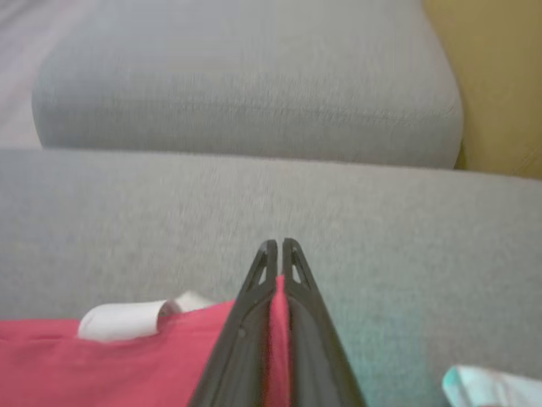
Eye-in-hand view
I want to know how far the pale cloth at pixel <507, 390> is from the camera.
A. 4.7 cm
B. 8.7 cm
B.

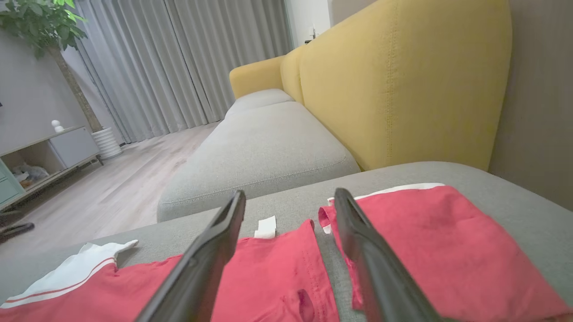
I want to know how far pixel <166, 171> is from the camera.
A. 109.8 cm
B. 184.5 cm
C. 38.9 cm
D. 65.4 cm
B.

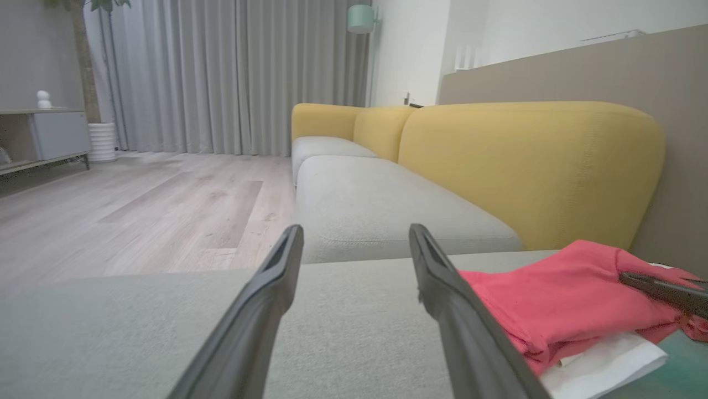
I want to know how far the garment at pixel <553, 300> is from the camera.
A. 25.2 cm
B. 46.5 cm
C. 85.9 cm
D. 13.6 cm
A.

